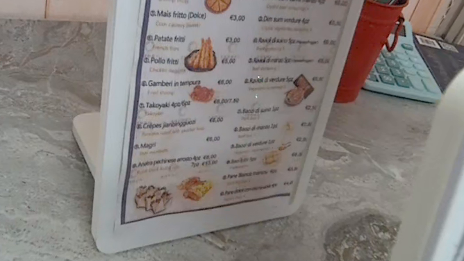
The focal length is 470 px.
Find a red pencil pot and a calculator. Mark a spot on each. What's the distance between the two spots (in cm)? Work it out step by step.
Red pencil pot: at (377, 31), depth: about 47.9 cm
Calculator: at (415, 72), depth: about 60.4 cm
Gap across the image: about 10.0 cm
Depth gap = 60.4 - 47.9 = 12.5 cm
Distance = sqrt(gap across the image^2 + depth gap^2) = sqrt(10.0^2 + 12.5^2) = 16.0 cm
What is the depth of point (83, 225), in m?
0.311
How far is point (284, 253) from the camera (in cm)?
33.8
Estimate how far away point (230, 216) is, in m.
0.336
